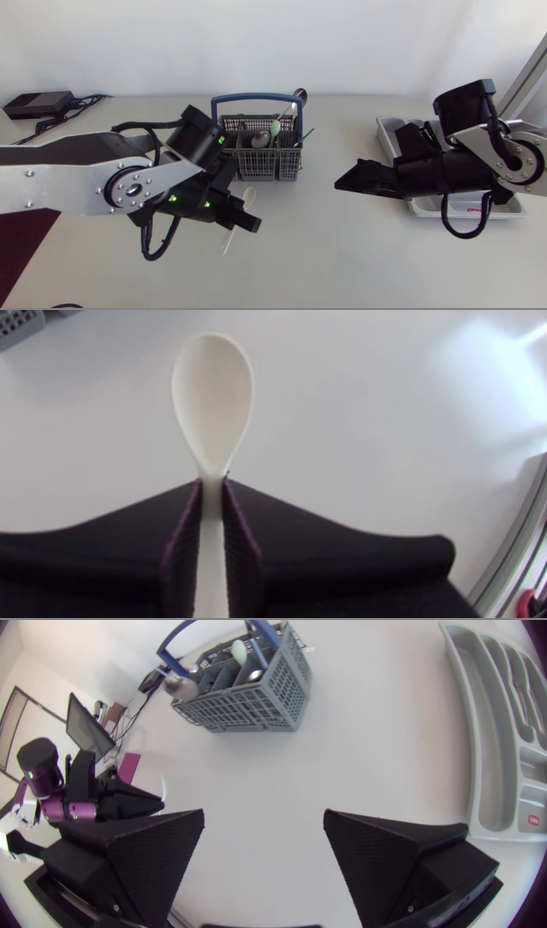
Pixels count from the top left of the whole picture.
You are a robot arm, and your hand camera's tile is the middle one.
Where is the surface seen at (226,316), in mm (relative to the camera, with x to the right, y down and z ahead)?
(-34, -114, 236)

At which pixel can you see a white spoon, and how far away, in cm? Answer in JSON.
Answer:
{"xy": [213, 413], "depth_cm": 10.8}

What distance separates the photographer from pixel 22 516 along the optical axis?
0.169 m

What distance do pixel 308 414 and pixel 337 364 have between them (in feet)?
0.176

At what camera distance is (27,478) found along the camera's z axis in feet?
0.569

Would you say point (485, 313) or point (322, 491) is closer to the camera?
point (322, 491)

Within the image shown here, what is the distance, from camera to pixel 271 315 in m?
0.249

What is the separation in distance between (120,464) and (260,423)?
0.325ft

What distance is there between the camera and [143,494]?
7.79 inches

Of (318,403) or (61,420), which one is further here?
(318,403)

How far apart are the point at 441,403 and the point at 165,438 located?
253mm

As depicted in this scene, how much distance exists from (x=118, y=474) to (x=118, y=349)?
9.0 centimetres

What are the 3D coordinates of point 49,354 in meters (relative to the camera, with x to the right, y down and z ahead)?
(-0.161, -0.074, 0.188)

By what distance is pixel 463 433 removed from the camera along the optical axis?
0.964 feet

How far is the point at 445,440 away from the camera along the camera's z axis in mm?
284

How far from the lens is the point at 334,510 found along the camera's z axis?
0.776 feet

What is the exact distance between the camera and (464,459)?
0.288 meters

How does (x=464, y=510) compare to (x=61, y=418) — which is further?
(x=464, y=510)
